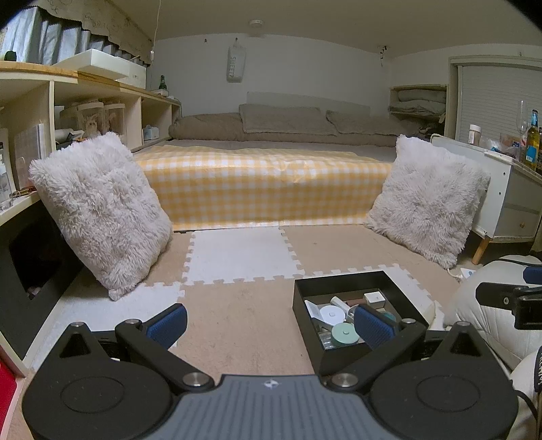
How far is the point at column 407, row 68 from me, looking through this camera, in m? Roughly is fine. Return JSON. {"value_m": 1.61}
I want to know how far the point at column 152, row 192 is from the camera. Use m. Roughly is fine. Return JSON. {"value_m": 0.66}
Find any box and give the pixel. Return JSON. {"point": [339, 359]}
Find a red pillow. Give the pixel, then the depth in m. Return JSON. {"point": null, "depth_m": null}
